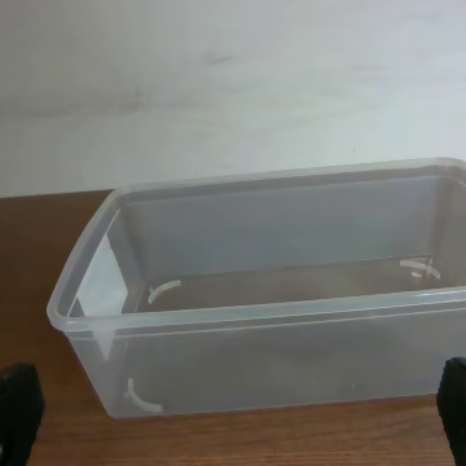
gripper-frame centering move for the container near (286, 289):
Right: 1.6 inches / down: 5.8 inches
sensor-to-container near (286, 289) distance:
15.5 inches
